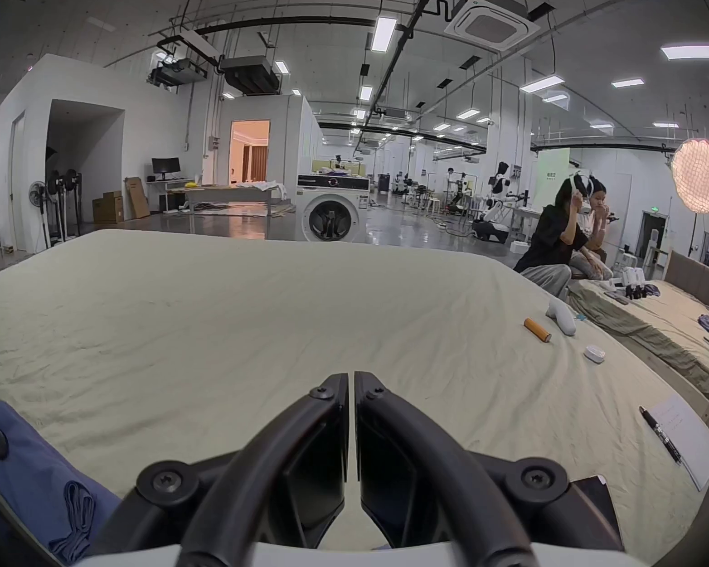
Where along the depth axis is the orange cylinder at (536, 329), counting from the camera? 0.46 m
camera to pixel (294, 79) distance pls 6.79 m
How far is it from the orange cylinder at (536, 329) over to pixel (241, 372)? 0.56 m
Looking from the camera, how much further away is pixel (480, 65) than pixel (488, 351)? 4.93 m
